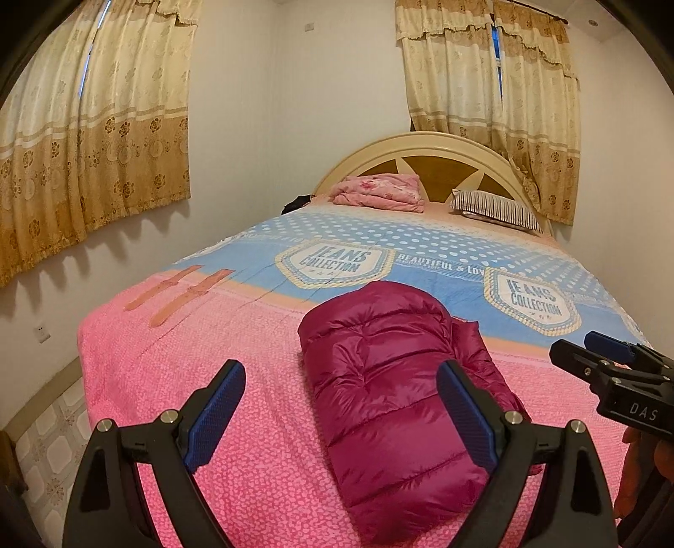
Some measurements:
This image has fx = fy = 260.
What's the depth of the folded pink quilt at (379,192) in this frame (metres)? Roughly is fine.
1.5
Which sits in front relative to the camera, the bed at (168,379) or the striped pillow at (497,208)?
bed
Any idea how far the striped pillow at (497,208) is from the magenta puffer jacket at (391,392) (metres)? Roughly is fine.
1.6
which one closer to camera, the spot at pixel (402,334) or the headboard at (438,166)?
spot at pixel (402,334)
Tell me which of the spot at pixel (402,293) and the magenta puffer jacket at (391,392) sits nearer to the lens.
magenta puffer jacket at (391,392)
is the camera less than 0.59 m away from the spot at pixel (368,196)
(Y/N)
N
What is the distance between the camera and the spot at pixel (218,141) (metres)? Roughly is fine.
1.5
